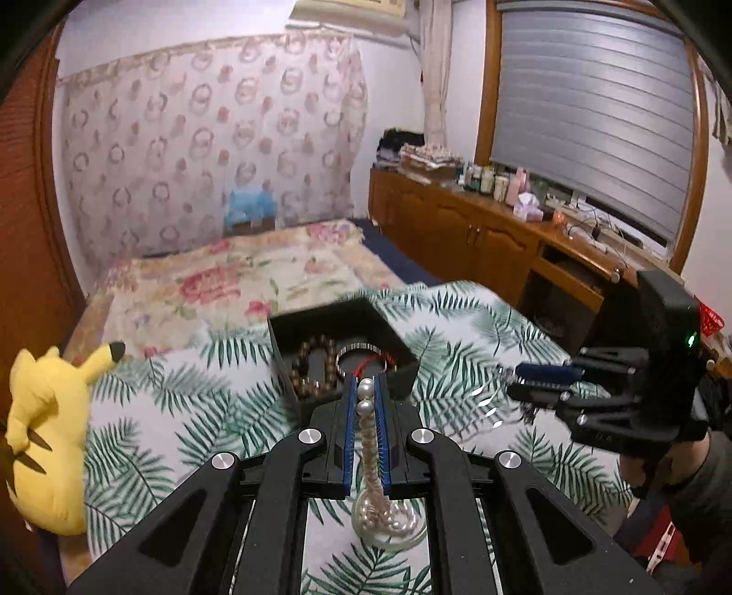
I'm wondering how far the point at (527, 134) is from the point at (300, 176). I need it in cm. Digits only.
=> 162.5
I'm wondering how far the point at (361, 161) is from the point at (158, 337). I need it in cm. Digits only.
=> 196.7
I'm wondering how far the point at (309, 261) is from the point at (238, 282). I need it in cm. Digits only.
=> 31.7
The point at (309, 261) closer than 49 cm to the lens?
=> No
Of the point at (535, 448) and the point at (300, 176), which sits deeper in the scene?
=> point at (300, 176)
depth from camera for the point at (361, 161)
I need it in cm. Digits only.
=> 205.7
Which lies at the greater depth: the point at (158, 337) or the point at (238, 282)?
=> point at (238, 282)
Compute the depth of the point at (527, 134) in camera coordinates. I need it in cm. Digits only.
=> 131.0
